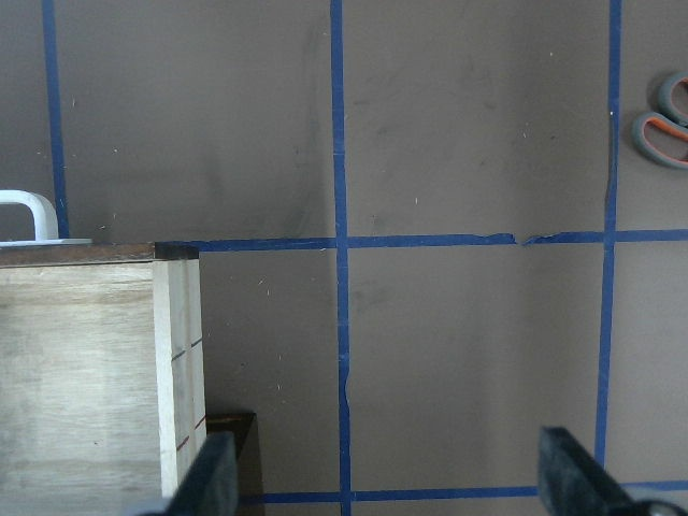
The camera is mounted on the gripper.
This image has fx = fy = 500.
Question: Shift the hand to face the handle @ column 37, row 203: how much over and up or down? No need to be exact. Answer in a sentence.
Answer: Jog 195 millimeters to the left and 77 millimeters up.

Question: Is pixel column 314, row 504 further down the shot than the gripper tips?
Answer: Yes.

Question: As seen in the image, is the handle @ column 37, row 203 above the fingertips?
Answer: Yes.

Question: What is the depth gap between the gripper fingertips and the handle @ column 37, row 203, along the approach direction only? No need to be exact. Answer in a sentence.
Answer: It's 139 millimeters.

